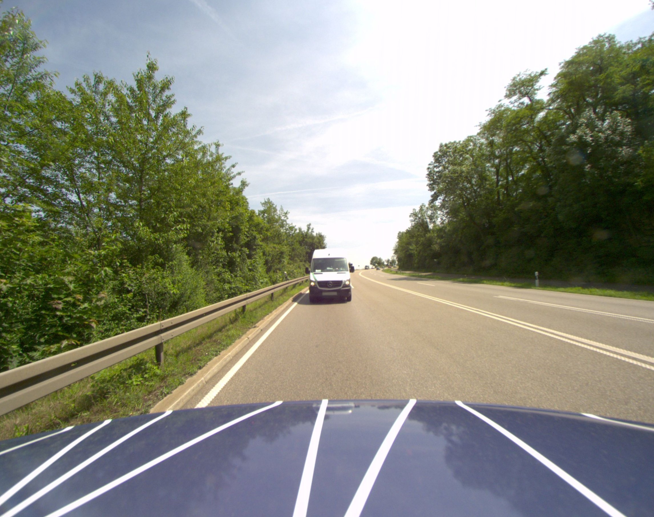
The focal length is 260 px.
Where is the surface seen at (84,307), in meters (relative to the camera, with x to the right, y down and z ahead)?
(-4.34, 0.88, 4.58)

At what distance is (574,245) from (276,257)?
996 inches

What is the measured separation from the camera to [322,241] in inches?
2017

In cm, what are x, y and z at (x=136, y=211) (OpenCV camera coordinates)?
(-678, -163, 926)

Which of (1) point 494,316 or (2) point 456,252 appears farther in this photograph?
(2) point 456,252

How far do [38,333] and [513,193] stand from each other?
38.0 metres

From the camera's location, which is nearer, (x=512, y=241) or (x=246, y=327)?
(x=246, y=327)

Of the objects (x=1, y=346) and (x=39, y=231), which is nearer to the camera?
(x=1, y=346)

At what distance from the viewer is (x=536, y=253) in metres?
25.6

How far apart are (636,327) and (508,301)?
4923mm

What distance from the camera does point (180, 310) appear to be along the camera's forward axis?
26.6 feet

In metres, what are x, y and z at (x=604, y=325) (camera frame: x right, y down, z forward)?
(7.12, 1.74, 6.64)

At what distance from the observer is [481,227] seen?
117 ft

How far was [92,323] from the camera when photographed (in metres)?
4.28

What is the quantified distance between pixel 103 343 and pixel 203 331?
6.17ft

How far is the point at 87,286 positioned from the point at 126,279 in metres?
1.28

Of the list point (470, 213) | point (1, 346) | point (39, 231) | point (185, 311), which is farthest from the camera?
point (470, 213)

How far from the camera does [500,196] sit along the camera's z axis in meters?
38.9

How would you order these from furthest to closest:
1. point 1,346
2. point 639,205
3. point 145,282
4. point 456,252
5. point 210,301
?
point 456,252
point 639,205
point 210,301
point 145,282
point 1,346

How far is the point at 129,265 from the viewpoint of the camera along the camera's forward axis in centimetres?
753

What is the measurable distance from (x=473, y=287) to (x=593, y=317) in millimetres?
10665

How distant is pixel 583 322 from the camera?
704 cm

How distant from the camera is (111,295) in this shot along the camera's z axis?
6.26m
